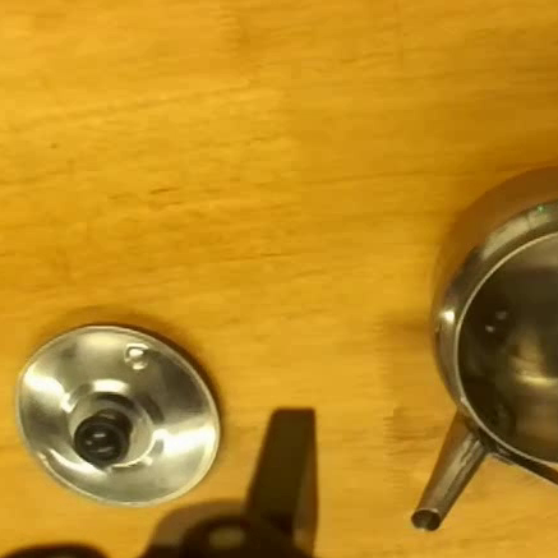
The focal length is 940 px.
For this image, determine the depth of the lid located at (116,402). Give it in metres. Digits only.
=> 0.416
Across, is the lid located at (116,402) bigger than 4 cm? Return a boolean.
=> true
